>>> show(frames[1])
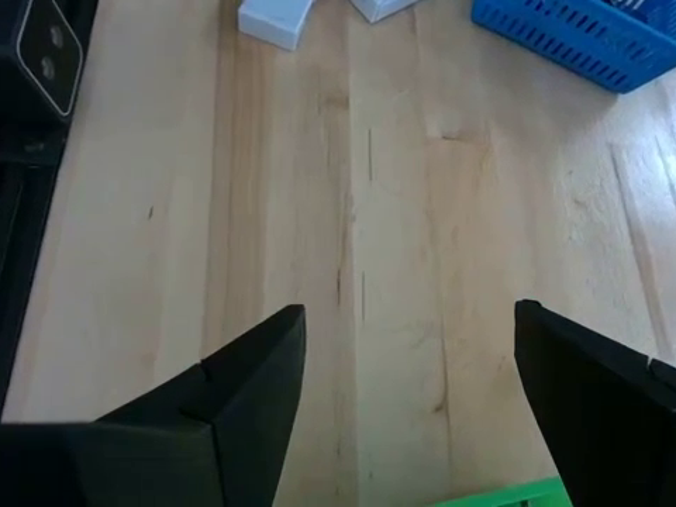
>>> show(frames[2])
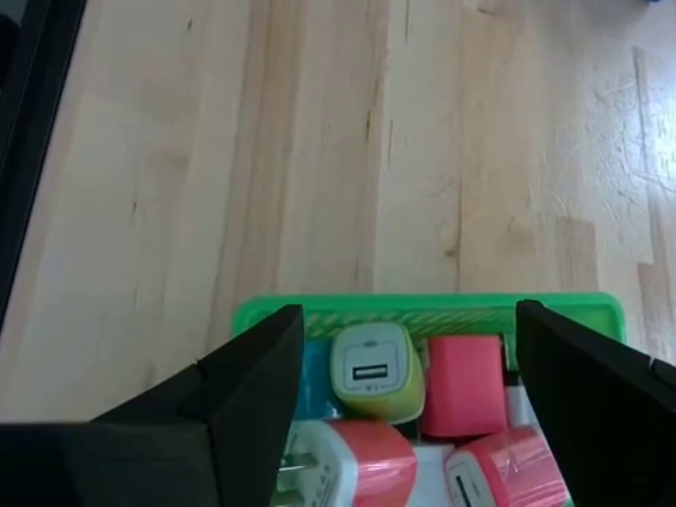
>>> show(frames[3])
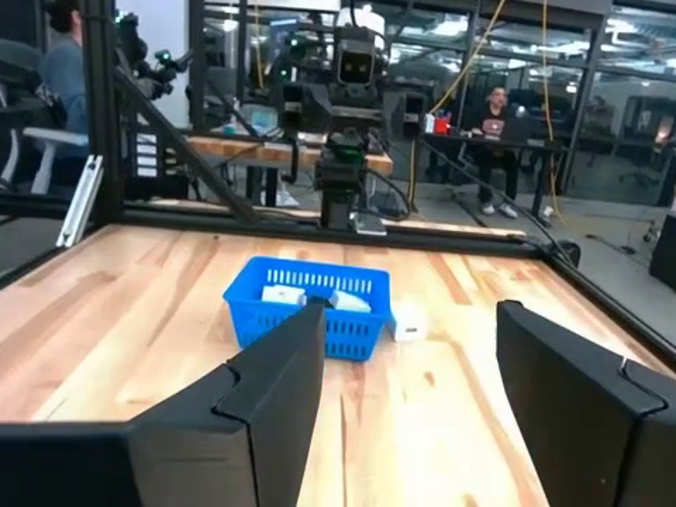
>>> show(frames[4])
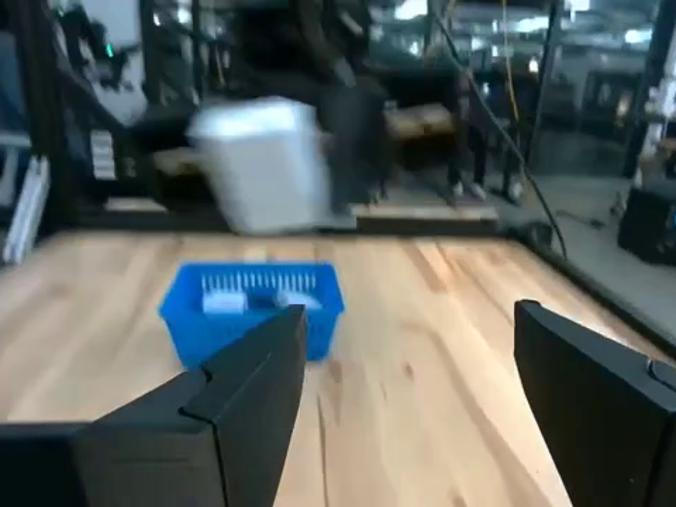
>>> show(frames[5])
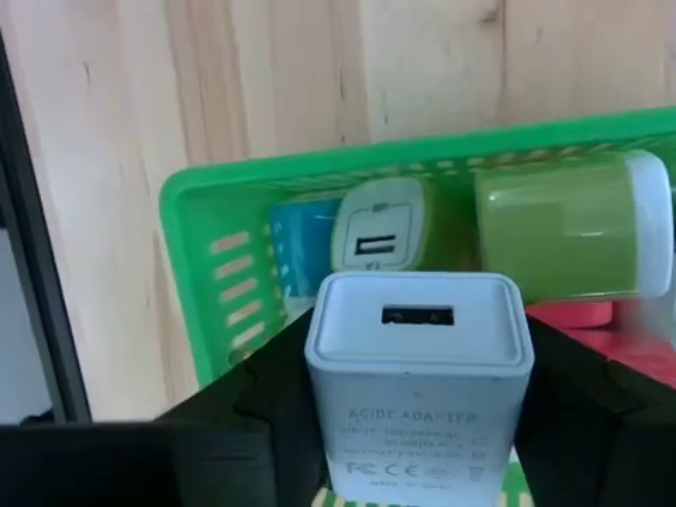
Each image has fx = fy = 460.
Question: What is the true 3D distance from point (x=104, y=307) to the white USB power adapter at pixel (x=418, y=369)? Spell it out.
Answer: eighteen centimetres

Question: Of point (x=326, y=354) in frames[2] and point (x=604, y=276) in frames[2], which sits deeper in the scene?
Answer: point (x=604, y=276) in frames[2]

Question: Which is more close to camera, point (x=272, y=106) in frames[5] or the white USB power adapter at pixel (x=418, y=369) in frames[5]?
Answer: the white USB power adapter at pixel (x=418, y=369) in frames[5]

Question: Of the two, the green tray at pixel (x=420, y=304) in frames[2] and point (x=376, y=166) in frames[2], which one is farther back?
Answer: point (x=376, y=166) in frames[2]

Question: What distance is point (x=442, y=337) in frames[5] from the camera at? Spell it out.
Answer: eight centimetres

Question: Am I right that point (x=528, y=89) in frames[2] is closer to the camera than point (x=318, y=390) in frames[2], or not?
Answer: no

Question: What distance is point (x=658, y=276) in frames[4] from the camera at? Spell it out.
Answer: two hundred seventy-seven centimetres

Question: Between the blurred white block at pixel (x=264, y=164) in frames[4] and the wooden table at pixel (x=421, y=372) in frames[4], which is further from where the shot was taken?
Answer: the wooden table

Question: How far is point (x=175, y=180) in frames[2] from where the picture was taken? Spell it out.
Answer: twenty-one centimetres

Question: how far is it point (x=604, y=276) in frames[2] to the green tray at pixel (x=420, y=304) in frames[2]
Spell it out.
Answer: sixteen centimetres

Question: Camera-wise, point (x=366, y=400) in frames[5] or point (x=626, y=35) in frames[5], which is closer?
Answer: point (x=366, y=400) in frames[5]

